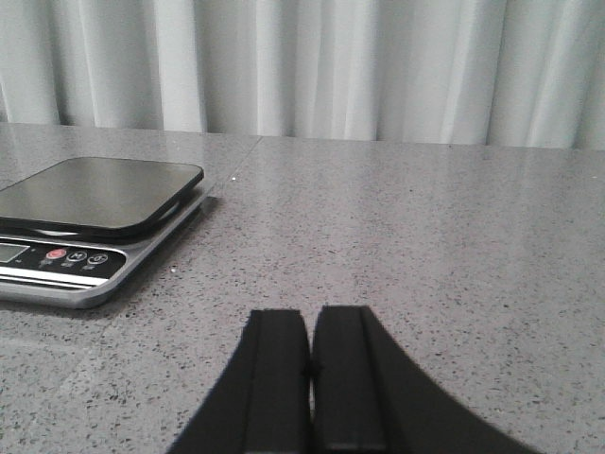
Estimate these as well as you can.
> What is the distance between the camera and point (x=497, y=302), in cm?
31.0 centimetres
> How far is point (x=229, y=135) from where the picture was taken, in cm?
70.4 centimetres
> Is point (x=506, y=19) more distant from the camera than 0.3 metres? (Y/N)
Y
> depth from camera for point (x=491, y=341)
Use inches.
10.7 inches
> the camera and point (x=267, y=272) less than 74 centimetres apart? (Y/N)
Y
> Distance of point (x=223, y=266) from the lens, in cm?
34.4 centimetres
